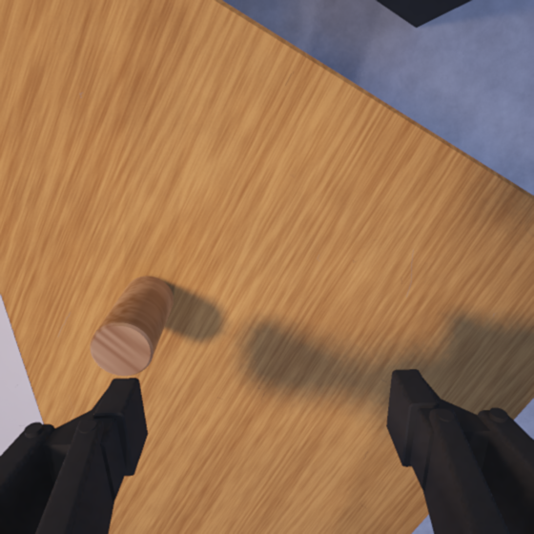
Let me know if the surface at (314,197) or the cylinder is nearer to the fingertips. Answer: cylinder
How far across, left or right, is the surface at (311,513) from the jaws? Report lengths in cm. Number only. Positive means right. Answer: +3.2
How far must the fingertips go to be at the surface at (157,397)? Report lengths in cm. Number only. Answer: 12.5
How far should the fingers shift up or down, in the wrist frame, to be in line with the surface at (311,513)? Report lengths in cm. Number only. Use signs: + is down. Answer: +16.6
